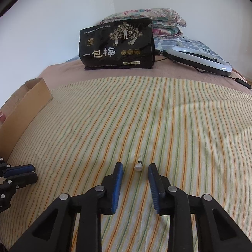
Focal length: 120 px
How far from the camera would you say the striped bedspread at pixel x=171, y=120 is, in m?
0.159
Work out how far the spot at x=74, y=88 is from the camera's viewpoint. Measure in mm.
275
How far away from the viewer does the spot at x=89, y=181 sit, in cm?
12.1
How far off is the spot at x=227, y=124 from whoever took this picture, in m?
0.138
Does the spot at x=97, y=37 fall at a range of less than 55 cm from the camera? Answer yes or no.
yes
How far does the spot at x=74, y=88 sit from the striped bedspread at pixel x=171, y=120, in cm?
24.4
